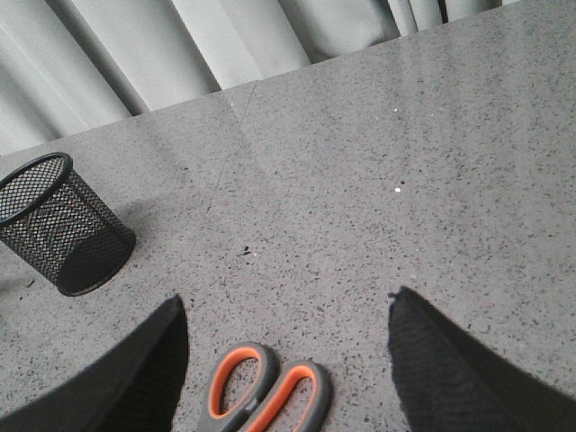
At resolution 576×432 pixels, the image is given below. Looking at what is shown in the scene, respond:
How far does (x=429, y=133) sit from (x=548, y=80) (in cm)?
10.6

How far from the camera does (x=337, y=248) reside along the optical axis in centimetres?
32.7

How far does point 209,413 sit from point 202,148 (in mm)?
320

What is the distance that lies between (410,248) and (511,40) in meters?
0.272

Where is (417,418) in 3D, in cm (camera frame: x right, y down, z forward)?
(2.9, 4.6, 9.8)

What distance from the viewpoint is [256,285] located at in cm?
33.2

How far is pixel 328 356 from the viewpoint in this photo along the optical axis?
0.268 m

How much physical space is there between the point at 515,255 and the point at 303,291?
136 millimetres

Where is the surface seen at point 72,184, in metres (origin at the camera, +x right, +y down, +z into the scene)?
(-0.180, -0.018, 0.379)

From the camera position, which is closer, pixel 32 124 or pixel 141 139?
pixel 141 139

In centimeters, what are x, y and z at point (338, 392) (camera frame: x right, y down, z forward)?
(3.0, 10.5, 25.1)

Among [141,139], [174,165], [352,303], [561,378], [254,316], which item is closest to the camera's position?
[561,378]

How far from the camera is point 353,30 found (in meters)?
0.560

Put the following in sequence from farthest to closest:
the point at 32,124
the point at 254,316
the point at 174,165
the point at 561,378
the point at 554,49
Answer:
the point at 32,124 → the point at 174,165 → the point at 554,49 → the point at 254,316 → the point at 561,378

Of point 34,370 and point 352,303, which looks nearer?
point 352,303

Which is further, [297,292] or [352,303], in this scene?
[297,292]

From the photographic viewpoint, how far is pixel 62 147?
0.666 m

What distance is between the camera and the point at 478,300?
258 millimetres

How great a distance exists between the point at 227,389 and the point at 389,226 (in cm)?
15.7

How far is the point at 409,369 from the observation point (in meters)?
0.101

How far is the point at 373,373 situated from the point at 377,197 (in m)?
0.143

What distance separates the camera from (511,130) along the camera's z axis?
348mm

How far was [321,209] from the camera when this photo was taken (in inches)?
14.40
